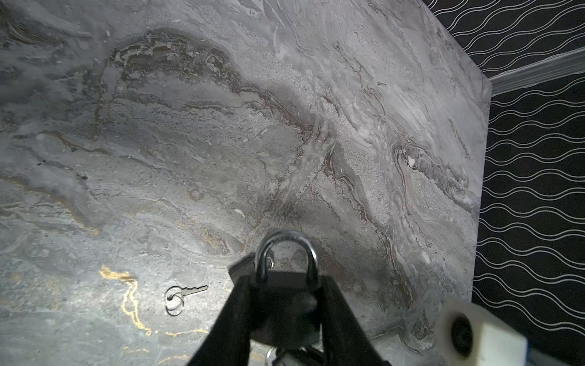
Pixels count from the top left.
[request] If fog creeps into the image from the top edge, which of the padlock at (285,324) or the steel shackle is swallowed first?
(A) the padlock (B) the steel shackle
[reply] B
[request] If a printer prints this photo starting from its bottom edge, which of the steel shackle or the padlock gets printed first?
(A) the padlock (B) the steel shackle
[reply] A
